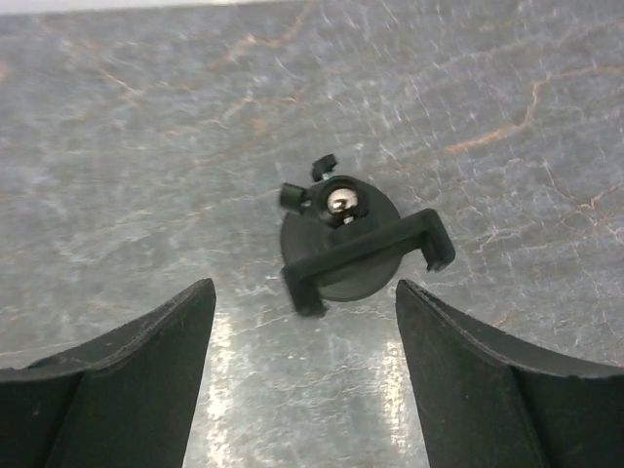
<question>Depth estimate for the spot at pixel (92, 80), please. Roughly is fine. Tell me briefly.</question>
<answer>Estimated at 402 millimetres.</answer>
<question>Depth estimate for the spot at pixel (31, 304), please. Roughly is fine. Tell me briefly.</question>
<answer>Estimated at 375 millimetres.</answer>
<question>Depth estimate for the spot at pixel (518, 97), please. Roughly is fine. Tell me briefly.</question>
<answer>Estimated at 357 millimetres.</answer>
